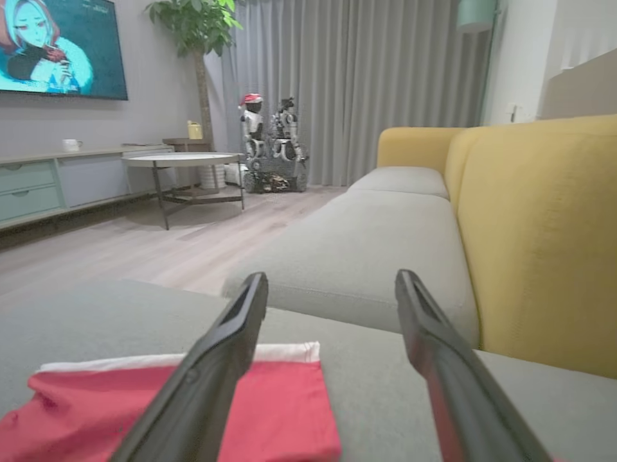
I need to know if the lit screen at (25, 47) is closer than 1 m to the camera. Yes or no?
No

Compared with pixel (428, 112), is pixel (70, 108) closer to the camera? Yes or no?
Yes

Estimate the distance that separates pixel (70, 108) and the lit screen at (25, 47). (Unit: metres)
0.44 m

